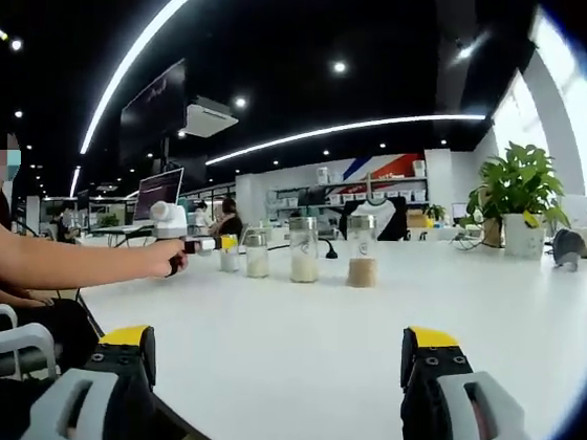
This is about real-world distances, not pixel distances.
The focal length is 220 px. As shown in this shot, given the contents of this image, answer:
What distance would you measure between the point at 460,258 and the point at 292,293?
21.01 inches

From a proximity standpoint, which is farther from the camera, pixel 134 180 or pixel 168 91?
pixel 134 180

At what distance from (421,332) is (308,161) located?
597.7 centimetres

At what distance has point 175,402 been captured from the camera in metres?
0.09

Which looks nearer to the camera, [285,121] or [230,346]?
[230,346]

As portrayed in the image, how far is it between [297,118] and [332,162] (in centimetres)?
190.6

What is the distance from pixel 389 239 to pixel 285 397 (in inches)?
45.98

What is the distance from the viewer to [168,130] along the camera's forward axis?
72.9cm

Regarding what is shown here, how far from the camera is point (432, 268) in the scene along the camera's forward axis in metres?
0.44

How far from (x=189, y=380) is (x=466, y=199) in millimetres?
5465

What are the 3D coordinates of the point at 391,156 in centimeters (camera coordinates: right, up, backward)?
(244.8, 159.0, -499.1)

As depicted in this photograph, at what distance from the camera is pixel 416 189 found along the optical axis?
4422mm

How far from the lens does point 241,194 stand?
5827 millimetres

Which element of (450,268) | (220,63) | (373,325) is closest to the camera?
(373,325)

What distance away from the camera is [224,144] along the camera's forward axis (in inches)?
199.53

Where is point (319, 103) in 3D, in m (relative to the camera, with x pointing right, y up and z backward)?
(0.491, 2.122, -3.615)

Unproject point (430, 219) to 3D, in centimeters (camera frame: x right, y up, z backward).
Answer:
(188.5, 3.0, -263.6)

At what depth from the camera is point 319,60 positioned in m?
2.46

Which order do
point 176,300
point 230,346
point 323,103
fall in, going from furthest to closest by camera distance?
point 323,103
point 176,300
point 230,346

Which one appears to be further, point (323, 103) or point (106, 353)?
point (323, 103)

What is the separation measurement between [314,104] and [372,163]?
7.708 feet

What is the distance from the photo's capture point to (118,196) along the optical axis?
4.86m

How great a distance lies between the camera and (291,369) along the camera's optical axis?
144mm
